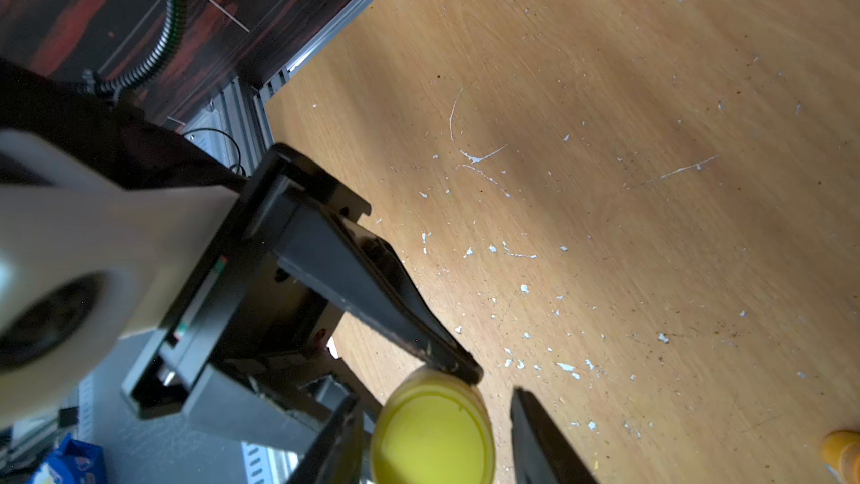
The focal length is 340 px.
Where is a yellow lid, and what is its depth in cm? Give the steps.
Pixel: (434, 453)
Endpoints: (371, 446), (494, 446)
Size in pixels = 494 - 371 = 123 px
Actual size: about 3.2 cm
Depth = focal length * actual size / size in pixels = 340 * 3.2 / 123 = 8.8 cm
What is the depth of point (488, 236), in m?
0.36
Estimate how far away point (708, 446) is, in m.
0.25
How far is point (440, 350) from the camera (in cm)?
10.6
